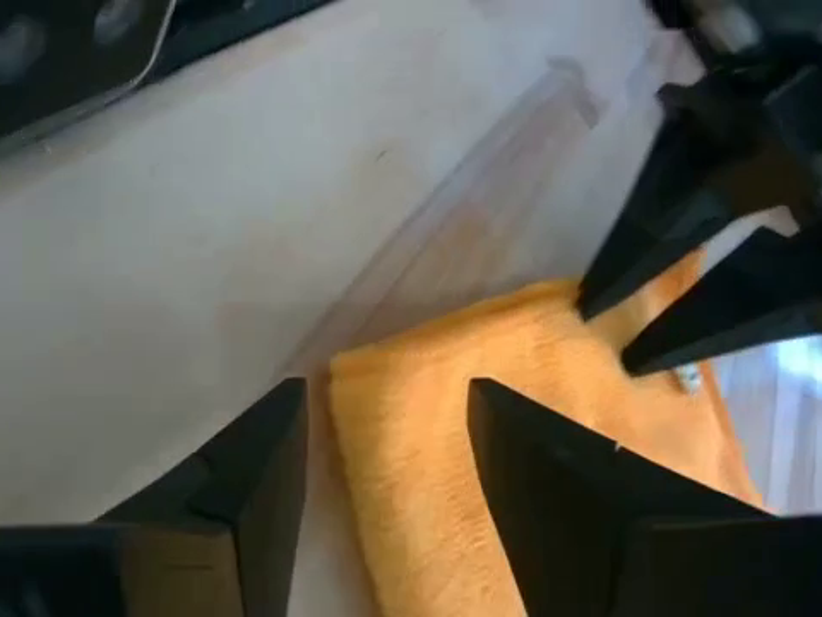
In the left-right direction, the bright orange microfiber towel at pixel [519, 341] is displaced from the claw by 4 cm to the right.
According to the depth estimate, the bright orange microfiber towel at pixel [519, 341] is 17 cm from the camera.
